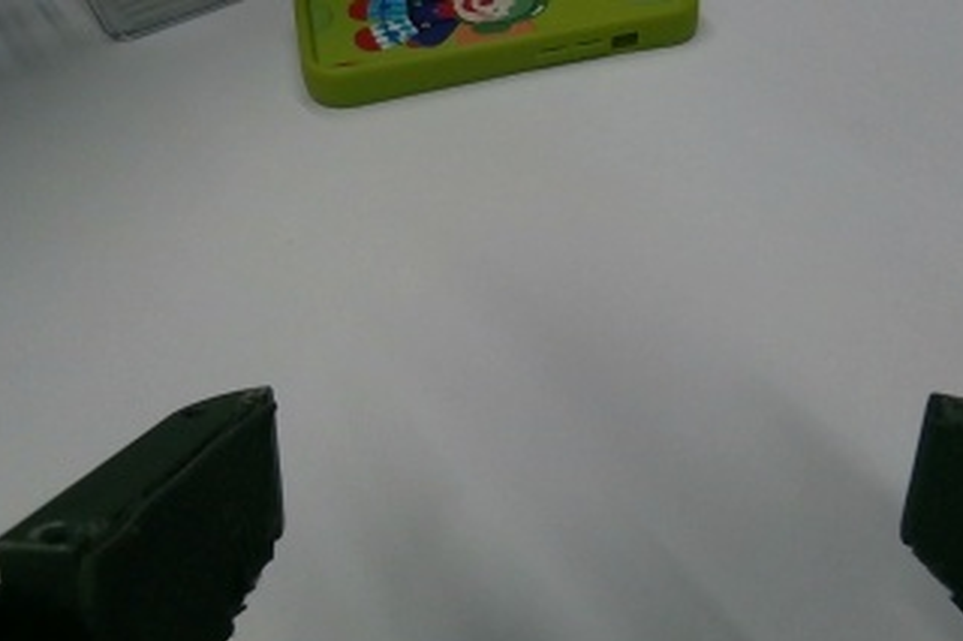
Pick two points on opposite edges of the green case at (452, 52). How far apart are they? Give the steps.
Physical size ≈ 11.8 cm
Edge pixels: (302, 52), (621, 52)
Apparent size = 621 - 302 = 319 px
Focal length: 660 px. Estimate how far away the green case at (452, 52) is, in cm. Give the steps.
Distance = focal length * physical size / apparent size = 660 * 11.8 / 319 = 24.4 cm
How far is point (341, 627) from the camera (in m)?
0.131
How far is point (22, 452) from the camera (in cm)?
15.9
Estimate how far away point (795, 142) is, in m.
0.212
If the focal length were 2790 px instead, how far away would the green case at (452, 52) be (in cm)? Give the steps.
Distance = focal length * physical size / apparent size = 2790 * 11.8 / 319 = 103.2 cm
